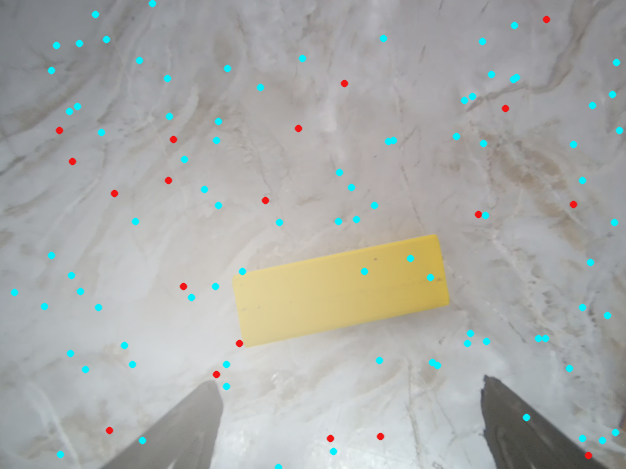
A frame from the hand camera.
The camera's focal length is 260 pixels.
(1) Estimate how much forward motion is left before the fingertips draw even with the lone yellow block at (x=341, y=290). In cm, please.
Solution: about 3.1 cm
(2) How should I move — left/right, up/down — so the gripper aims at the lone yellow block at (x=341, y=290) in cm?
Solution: left by 0.4 cm; up by 2.0 cm
